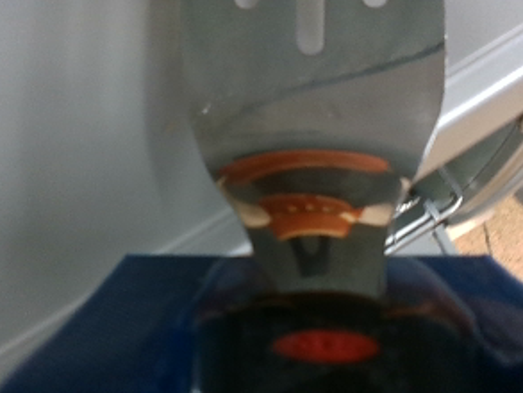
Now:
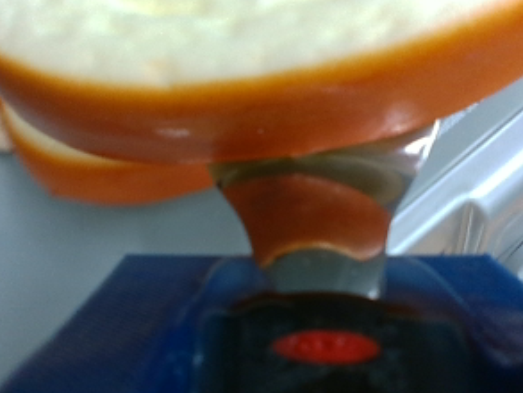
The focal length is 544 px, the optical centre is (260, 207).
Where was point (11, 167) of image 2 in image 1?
out of view
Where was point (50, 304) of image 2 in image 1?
[133, 74]
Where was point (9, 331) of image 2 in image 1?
[86, 97]
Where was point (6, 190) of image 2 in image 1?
out of view
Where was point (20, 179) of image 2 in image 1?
out of view
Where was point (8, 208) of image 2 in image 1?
out of view
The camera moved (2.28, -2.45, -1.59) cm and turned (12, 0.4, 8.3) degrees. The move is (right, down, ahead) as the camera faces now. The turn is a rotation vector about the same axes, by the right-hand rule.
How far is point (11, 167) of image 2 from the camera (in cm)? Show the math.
In image 1: out of view, so can't triangulate
Depth by eye ~ 15.5 cm
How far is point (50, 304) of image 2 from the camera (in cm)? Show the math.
In image 1: (133, 74)
Lens distortion: small
Without the rotation = (133, 74) rotated by (-12, -0.4, -8.3) degrees = (123, 209)
Parallax in y = 209 - 304 = -95 px
Pixels from centre = 209 - 207 = 2 px
Depth = (focal length * move down - pixels from centre * move ahead) / parallax = (544 * (-2.45) - 2 * (-1.59)) / (-95) = (-1332.8 - (-3.18)) / (-95) = -1329.62 / (-95) = 14.0 cm
